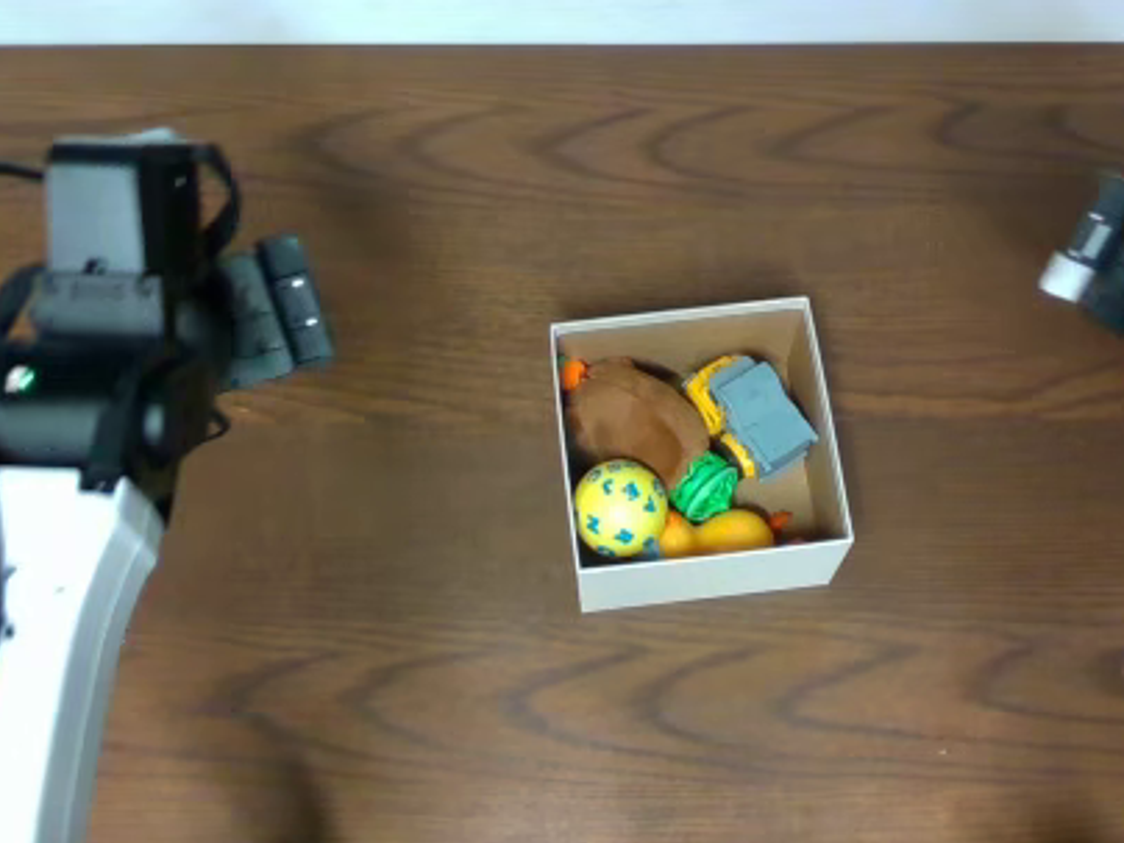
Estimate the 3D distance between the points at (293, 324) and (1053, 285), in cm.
40.2
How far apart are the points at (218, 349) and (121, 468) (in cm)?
14.9
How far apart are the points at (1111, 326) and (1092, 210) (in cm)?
6.0
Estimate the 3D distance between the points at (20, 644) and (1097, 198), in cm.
54.0
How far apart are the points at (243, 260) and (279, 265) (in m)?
0.031
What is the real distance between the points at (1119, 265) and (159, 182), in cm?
45.9
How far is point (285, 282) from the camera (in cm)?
65.2
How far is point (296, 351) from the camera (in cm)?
66.4
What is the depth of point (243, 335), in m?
0.638
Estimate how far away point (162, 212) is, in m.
0.517
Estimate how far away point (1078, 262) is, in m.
0.663
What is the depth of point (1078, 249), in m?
0.659
